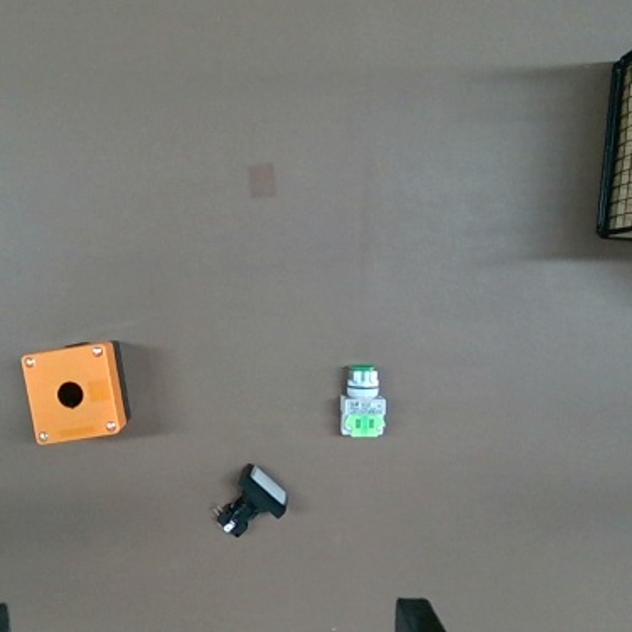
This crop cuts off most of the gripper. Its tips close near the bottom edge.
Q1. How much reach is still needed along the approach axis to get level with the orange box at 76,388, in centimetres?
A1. 39.0 cm

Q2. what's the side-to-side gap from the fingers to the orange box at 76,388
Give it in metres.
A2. left by 0.135 m

